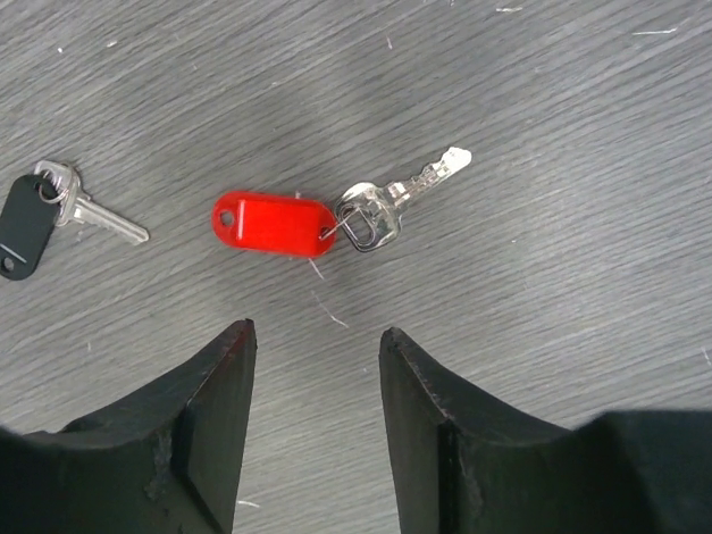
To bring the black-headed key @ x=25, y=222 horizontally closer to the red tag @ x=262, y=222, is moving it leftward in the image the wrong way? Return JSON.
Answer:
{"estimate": "yes"}
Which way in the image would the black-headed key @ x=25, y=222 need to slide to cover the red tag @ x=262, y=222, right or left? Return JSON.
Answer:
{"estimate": "right"}
